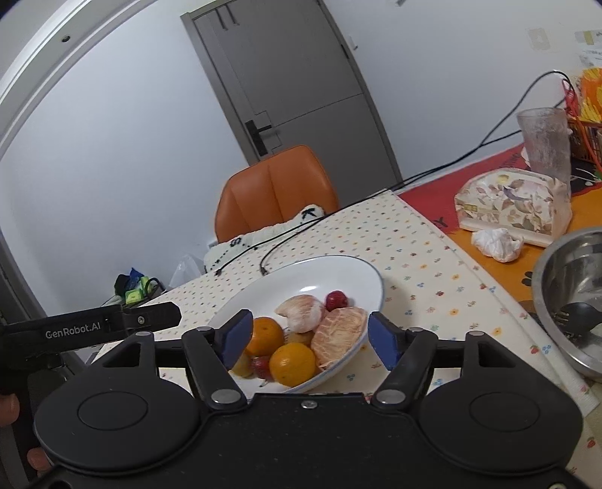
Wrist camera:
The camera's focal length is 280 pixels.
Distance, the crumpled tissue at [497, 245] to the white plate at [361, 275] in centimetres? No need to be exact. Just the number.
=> 15
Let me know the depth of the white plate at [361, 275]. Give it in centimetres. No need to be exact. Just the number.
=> 29
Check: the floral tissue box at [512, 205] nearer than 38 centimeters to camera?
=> yes
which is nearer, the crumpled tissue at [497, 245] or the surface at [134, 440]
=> surface at [134, 440]
